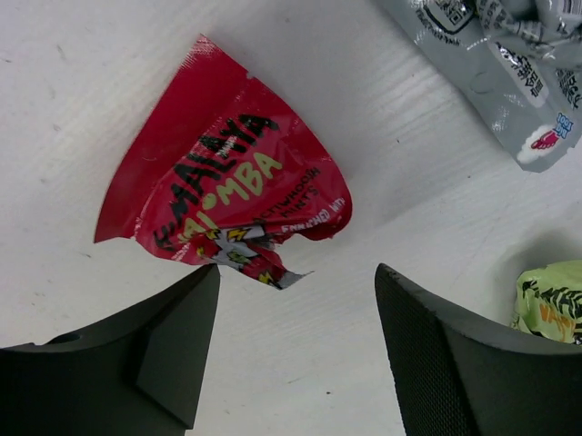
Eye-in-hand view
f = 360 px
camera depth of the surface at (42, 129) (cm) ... 13.4
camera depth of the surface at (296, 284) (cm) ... 18.3
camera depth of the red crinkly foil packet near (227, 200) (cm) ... 13.2
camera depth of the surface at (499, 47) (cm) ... 10.5
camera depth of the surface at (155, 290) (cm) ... 18.5
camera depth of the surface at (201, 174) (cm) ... 13.2
